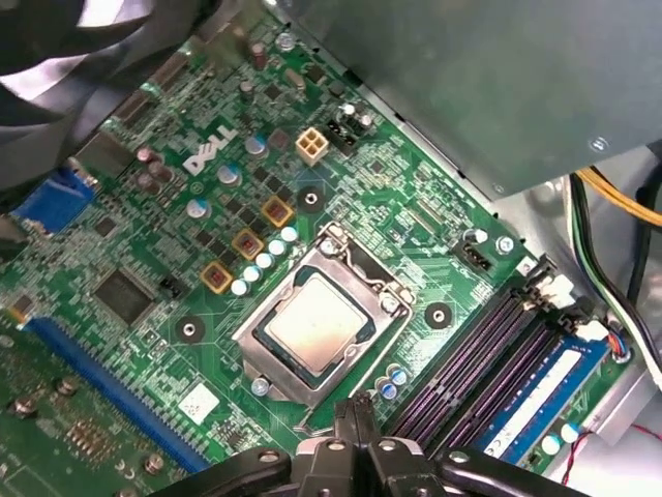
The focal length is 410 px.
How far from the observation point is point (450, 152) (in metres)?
0.188

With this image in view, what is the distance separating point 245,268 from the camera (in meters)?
0.175

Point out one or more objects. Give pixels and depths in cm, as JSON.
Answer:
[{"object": "cpu", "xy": [310, 329], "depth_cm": 17.2}, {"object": "green motherboard", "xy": [155, 238], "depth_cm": 17.5}, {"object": "silver-framed socket", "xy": [374, 278], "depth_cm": 17.8}]

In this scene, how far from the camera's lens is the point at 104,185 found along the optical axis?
0.175 meters

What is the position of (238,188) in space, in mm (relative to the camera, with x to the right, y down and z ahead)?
(-41, -28, 179)

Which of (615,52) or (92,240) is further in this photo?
(92,240)

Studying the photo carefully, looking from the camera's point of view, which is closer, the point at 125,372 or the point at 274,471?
the point at 274,471

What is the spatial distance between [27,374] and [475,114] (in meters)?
0.182

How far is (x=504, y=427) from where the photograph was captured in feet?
0.533

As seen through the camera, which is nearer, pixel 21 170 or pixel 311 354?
pixel 21 170

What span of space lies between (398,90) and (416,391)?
0.131m

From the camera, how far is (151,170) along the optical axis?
16.5cm

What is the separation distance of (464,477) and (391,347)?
83 millimetres

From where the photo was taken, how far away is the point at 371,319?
0.572 ft

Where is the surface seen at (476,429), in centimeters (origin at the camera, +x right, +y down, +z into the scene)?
(6.1, 7.4, 17.1)

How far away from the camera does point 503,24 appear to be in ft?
0.364

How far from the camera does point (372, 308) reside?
175 mm

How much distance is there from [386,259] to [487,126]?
0.221ft
